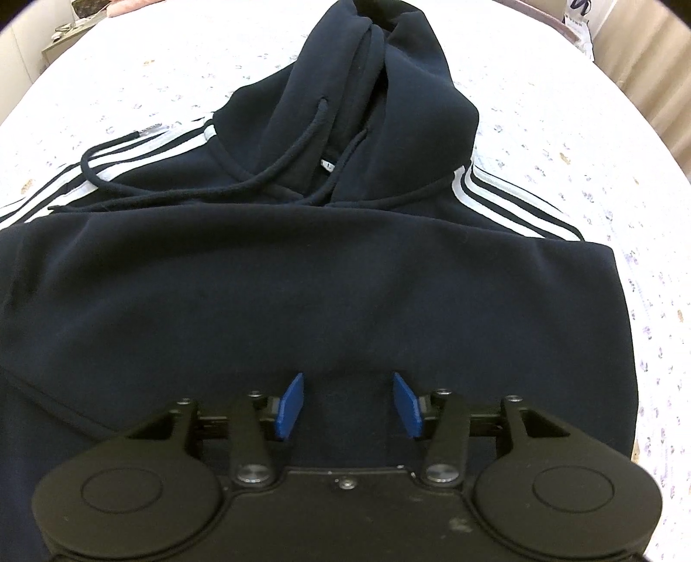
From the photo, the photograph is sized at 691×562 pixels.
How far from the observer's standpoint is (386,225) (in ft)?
0.574

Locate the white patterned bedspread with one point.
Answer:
(583, 143)

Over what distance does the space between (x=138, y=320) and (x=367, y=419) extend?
0.377 ft

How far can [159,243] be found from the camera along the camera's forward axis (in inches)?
5.97

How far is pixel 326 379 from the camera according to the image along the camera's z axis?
136 mm

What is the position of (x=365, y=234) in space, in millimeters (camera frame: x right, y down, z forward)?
(8, -35, 162)

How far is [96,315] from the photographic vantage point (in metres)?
0.130

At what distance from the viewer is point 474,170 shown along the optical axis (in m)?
0.241

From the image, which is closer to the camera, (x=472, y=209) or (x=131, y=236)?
(x=131, y=236)

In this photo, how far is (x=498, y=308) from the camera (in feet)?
0.580

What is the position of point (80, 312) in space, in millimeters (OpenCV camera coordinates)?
(-152, 6, 132)

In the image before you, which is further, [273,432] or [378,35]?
[378,35]

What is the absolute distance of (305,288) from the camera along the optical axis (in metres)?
0.145

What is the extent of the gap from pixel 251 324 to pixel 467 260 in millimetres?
131

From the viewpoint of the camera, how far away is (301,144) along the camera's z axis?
200 mm

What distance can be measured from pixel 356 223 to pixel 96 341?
0.505 feet

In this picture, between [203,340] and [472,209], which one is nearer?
[203,340]

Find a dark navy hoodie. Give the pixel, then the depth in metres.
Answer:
(302, 277), 0.146 metres

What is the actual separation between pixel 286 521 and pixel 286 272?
0.115 meters
